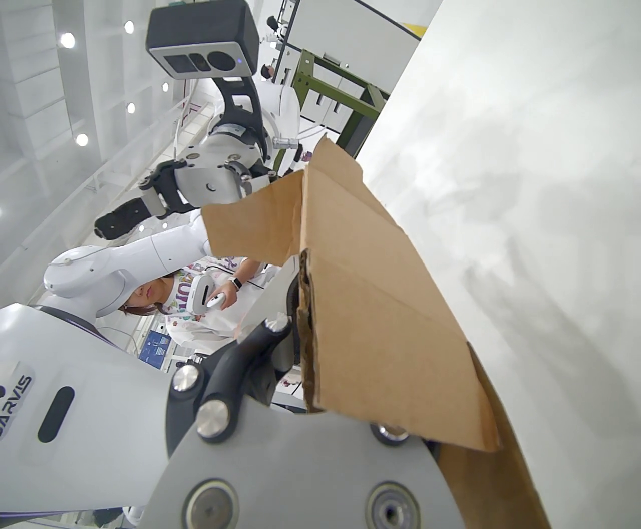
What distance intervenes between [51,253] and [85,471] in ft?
19.272

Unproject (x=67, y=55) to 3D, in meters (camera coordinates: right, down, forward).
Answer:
(-4.052, -3.289, 3.434)

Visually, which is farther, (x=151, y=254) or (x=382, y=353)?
(x=151, y=254)

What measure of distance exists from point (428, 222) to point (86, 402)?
0.530 meters

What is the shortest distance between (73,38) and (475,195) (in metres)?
6.211

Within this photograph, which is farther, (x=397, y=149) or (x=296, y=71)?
(x=296, y=71)

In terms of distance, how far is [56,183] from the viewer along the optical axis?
13.129 feet

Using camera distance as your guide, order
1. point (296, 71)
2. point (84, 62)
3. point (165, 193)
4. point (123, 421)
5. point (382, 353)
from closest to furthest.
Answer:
point (382, 353) → point (165, 193) → point (123, 421) → point (296, 71) → point (84, 62)

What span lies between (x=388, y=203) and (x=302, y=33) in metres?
1.417

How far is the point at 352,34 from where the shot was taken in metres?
1.171

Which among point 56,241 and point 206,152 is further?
point 56,241

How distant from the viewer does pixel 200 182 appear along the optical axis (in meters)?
0.202

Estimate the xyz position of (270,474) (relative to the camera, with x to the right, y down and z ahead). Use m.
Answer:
(-0.009, 0.048, 0.050)

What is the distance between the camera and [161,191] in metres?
0.197

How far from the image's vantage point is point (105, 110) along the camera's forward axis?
14.491 ft

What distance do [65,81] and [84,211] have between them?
235.6 centimetres

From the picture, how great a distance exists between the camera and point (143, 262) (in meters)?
0.468

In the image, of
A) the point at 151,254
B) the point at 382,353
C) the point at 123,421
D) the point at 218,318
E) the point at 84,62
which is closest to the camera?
the point at 382,353

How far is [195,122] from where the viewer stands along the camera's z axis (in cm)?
643.3

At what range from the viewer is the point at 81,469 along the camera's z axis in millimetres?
280

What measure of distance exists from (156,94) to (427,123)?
299.62 inches

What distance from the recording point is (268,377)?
7.7 cm

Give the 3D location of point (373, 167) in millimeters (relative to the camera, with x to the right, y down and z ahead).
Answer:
(119, -169, 460)
